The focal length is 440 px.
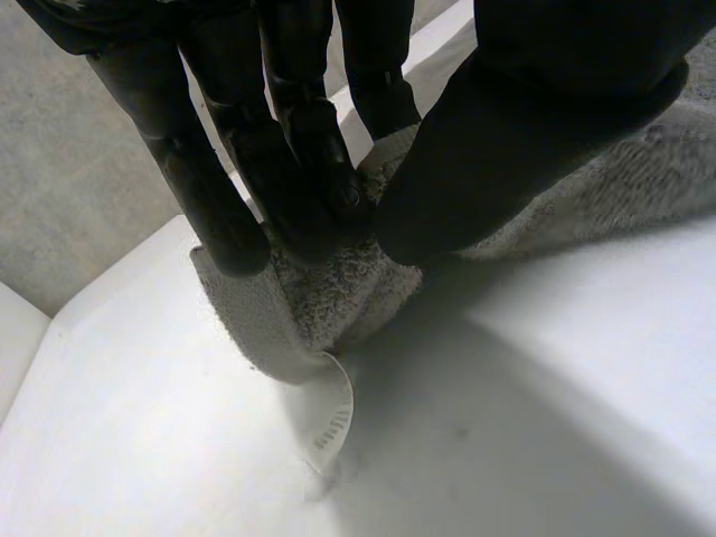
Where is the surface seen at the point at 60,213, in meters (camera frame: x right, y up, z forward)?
(-0.402, 0.080, 0.586)

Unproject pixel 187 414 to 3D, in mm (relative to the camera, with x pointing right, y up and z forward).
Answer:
(-99, -82, 251)

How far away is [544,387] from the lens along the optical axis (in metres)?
0.158

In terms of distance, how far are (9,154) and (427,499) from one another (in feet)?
2.122

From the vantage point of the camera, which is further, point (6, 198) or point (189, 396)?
point (6, 198)

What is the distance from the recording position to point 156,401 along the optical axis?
27.9cm

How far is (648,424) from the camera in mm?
134

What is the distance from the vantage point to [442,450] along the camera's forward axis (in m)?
0.160

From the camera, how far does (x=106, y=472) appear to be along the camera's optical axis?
0.252 meters

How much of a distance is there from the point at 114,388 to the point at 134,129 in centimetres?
40.4

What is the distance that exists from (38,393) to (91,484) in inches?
8.55

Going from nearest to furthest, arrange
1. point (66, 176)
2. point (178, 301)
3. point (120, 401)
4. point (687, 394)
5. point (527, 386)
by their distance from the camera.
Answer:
point (687, 394), point (527, 386), point (120, 401), point (178, 301), point (66, 176)

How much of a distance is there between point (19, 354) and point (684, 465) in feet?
1.993

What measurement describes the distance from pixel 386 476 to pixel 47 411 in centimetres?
34.0

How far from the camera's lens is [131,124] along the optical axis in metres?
0.585

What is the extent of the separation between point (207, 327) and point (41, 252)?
43.0 cm

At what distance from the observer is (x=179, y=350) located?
312mm

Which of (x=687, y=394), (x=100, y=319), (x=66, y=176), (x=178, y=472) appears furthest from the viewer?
(x=66, y=176)

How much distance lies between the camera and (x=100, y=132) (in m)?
0.573

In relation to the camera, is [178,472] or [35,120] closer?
[178,472]

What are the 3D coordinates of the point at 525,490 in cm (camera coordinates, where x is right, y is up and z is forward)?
(5.2, -6.9, 13.7)

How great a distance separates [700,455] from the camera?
122 millimetres

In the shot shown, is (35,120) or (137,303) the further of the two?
(35,120)
